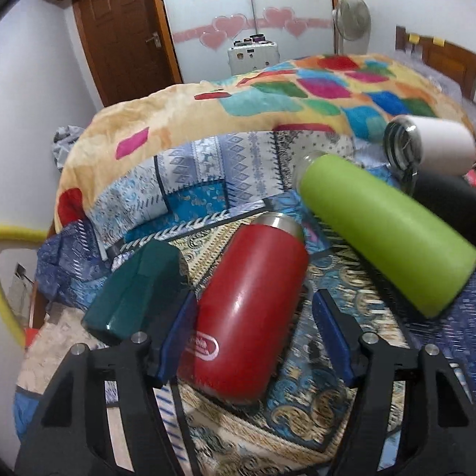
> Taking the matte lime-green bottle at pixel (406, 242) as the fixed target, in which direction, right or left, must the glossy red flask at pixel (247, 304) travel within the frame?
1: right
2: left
1
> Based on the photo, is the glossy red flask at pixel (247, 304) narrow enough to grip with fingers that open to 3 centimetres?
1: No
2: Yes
1
